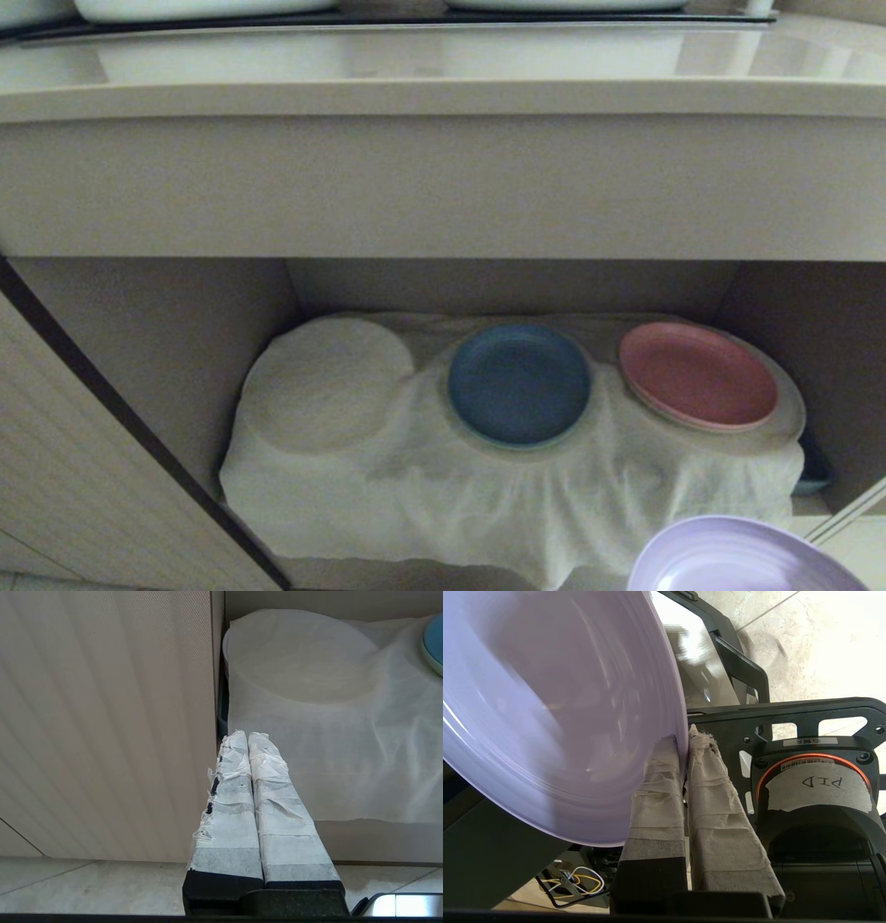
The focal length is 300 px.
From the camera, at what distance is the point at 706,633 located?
0.432 meters

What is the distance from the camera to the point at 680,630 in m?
0.431

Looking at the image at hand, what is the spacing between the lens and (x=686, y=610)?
0.418 m

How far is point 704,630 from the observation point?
1.410 feet

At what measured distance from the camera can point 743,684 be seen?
1.579ft

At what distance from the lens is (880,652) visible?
57.8 cm

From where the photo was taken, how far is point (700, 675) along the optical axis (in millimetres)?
460
